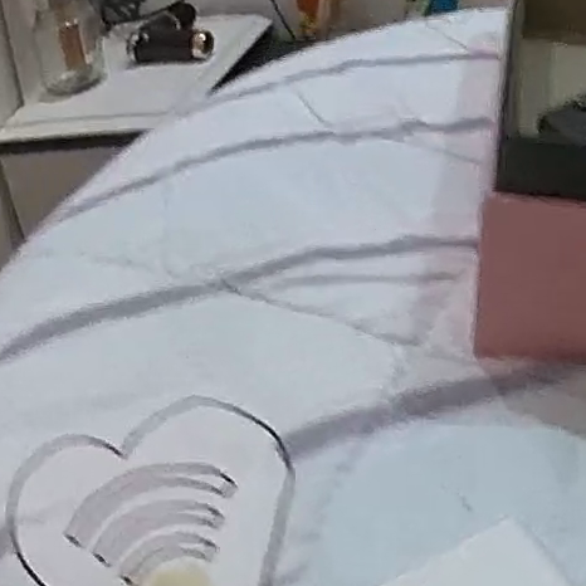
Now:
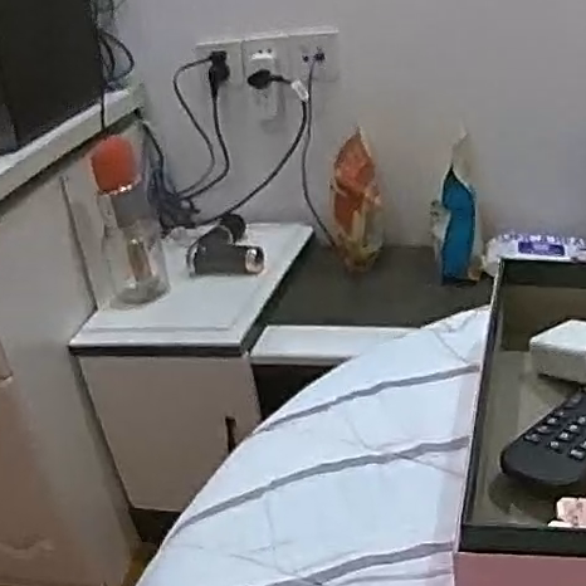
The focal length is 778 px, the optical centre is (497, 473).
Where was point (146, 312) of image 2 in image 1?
[77, 102]
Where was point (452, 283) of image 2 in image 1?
hidden
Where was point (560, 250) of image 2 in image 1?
hidden
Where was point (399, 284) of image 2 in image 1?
hidden
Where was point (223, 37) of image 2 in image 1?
out of view
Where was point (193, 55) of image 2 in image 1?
out of view
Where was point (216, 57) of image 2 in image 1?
out of view
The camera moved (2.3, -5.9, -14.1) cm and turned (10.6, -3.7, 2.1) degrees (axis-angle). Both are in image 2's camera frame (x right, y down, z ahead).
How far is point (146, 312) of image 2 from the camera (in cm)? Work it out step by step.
Match in image 1: (77, 102)
Lens distortion: too large to triangulate
Depth by eye ≈ 107.8 cm
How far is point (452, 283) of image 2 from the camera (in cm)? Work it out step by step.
Match in image 1: hidden, so can't triangulate
Depth by eye ≈ 119.4 cm
